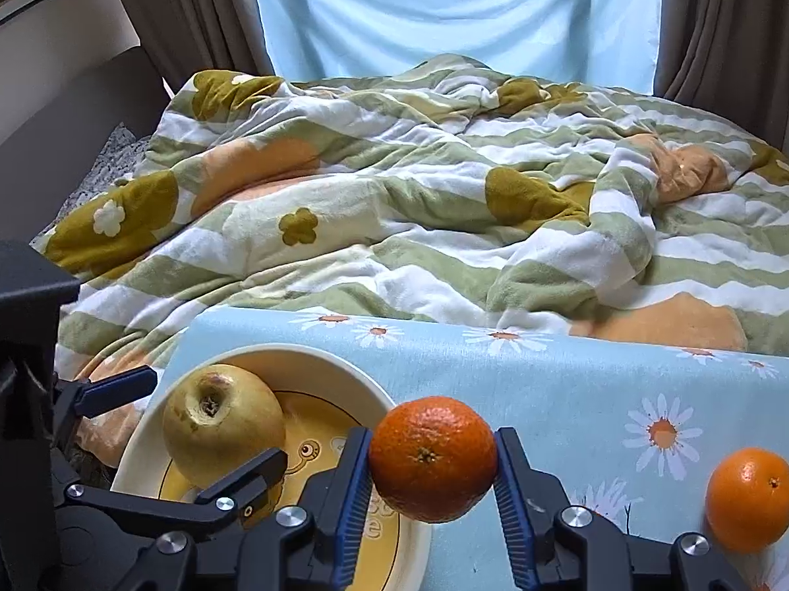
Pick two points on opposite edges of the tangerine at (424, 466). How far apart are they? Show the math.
True size ≈ 3.2 cm
Endpoints: (393, 506), (471, 408)
Size in pixels = √((471 − 393)² + (506 − 408)²) = 125 px
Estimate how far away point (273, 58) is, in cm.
108.2
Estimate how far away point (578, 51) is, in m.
1.00
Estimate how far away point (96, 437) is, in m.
0.48
